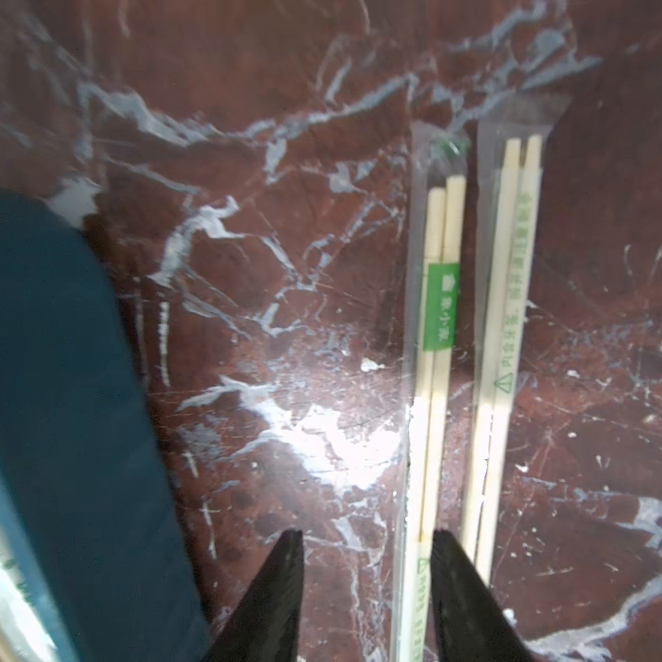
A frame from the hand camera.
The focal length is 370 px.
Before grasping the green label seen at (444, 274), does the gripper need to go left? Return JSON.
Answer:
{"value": false}
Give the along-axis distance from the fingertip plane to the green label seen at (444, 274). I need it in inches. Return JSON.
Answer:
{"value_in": 2.0}
